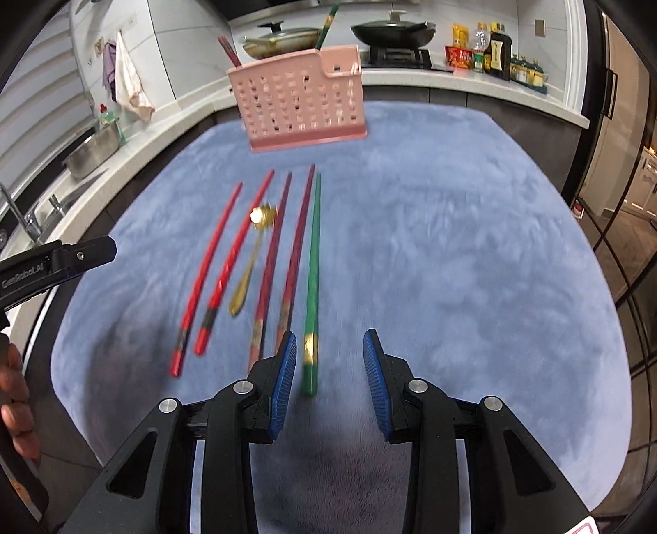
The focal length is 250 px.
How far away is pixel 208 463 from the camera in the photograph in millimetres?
46

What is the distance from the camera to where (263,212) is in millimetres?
233

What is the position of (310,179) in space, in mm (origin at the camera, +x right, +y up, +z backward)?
(-23, 112, -280)

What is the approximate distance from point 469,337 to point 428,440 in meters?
0.11

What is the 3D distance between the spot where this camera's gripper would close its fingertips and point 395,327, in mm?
52

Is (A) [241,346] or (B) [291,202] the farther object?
(B) [291,202]

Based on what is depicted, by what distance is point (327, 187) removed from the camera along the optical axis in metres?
0.27

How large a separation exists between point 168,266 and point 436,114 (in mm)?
510

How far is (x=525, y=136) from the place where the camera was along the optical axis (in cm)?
56.6

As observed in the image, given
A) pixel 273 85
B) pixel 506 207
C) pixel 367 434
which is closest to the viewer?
pixel 367 434

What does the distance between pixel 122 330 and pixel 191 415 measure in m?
0.20

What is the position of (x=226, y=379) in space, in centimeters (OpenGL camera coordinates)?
(-7.1, -7.0, -15.4)

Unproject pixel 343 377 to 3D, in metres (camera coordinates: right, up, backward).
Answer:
(0.008, -0.062, -0.146)

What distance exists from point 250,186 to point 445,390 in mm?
297

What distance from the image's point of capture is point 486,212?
214 mm

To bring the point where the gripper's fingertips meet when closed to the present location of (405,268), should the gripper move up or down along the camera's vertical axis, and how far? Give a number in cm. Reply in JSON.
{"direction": "up", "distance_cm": 4.3}

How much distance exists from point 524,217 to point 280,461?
0.984 ft

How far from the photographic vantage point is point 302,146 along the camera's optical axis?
1.136 ft

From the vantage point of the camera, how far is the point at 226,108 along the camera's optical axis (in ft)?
2.11

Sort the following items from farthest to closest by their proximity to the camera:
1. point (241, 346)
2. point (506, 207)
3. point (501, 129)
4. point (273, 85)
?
point (501, 129)
point (273, 85)
point (506, 207)
point (241, 346)

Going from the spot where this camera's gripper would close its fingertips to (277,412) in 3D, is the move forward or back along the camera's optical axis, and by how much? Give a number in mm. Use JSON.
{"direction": "back", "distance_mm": 56}

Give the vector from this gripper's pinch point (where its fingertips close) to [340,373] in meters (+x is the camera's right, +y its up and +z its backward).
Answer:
(0.005, -0.023, -0.019)

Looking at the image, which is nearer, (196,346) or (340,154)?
(196,346)

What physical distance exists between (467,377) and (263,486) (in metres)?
0.14

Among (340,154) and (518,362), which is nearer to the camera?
(518,362)

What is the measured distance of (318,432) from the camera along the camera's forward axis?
0.416 ft

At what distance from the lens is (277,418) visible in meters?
0.07
